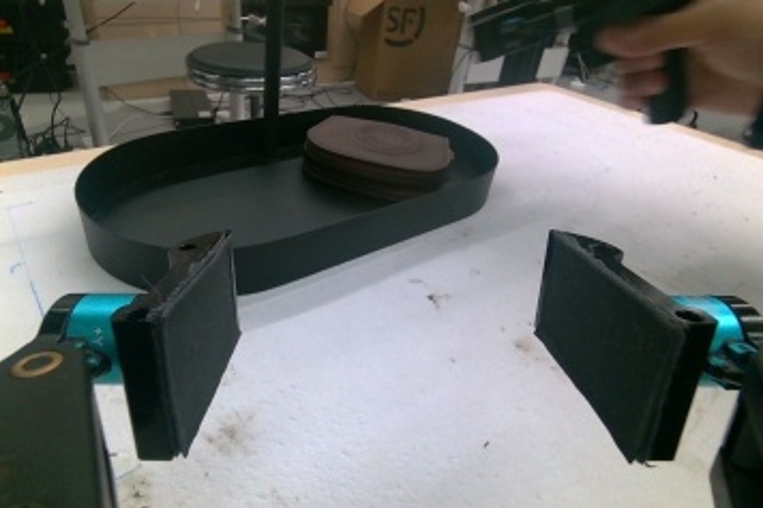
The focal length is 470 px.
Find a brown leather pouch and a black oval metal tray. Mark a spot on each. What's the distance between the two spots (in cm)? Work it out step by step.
Brown leather pouch: at (380, 159), depth: about 32.4 cm
Black oval metal tray: at (187, 183), depth: about 32.8 cm
Offset in the image plane: about 13.7 cm
Depth offset = 32.8 - 32.4 = 0.4 cm
Distance = sqrt(offset in the image plane^2 + depth offset^2) = sqrt(13.7^2 + 0.4^2) = 13.7 cm
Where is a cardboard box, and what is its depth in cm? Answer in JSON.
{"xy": [408, 28], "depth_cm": 249.0}
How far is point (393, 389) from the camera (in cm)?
20.1
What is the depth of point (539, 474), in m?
0.17
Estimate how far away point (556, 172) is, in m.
0.41
